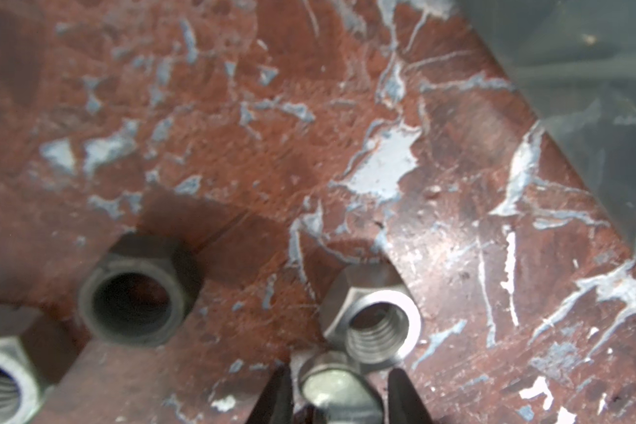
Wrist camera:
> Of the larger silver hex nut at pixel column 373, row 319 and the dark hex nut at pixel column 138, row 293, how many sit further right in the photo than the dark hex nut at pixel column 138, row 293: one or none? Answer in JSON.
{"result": "one"}
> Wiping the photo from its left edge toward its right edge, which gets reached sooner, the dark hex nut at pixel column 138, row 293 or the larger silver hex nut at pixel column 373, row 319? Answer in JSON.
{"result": "the dark hex nut"}
